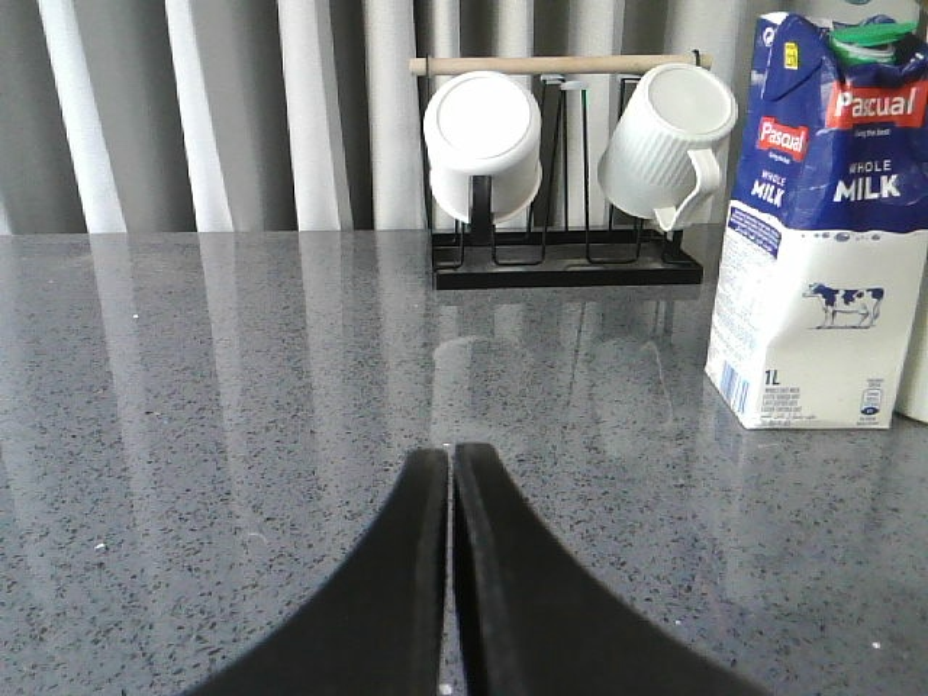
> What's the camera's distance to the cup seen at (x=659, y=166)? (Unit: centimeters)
53.2 cm
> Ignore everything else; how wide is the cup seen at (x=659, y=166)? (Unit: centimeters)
8.6 cm
